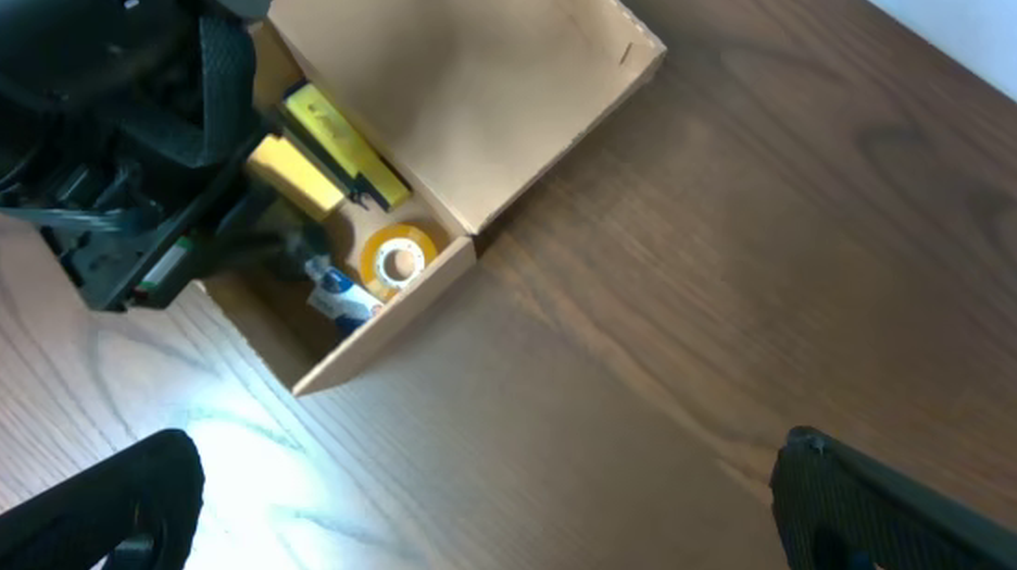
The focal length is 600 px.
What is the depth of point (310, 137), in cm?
42.4
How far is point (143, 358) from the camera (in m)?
0.436
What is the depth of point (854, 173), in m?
0.441
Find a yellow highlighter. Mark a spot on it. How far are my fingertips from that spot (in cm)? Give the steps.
Where the fingertips would meet: pixel (476, 476), depth: about 9.5 cm
Yellow highlighter: pixel (358, 160), depth: about 41.4 cm
Ahead = object depth - fingertip depth = 41.4 - 9.5 = 31.9 cm
Right of the fingertips: about -8.2 cm
Down from the fingertips: about -10.1 cm
Distance = sqrt(ahead^2 + right^2 + down^2) = sqrt(31.9^2 + (-8.2)^2 + (-10.1)^2) = 34.5 cm
